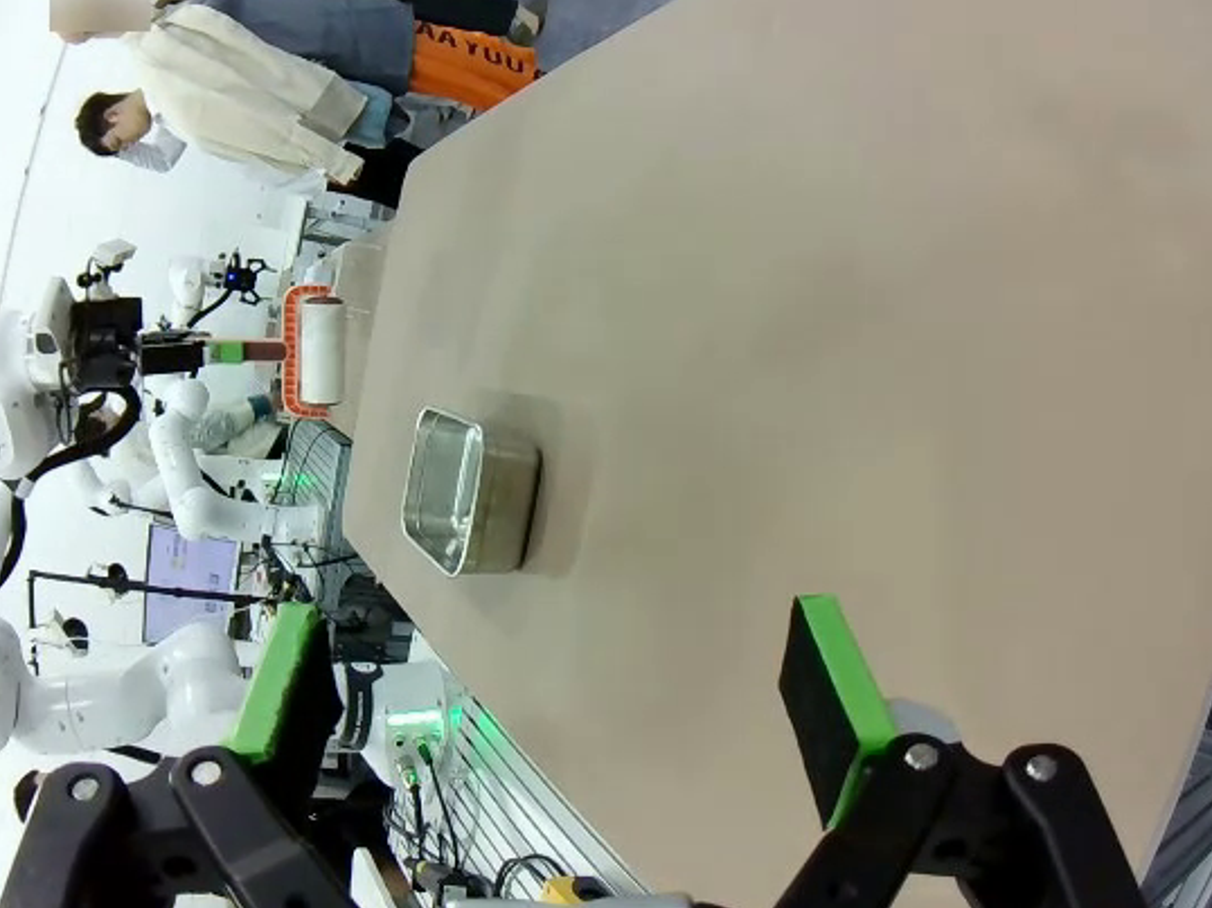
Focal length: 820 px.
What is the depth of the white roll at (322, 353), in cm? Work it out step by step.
Real span: about 10.5 cm
Edge pixels: (322, 298), (322, 404)
Span in the image = 404 - 298 = 106 px
Depth = focal length * real span / span in the image = 820 * 10.5 / 106 = 81.2 cm
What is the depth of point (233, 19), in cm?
167.0
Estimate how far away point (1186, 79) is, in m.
0.230
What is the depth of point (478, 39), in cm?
201.4
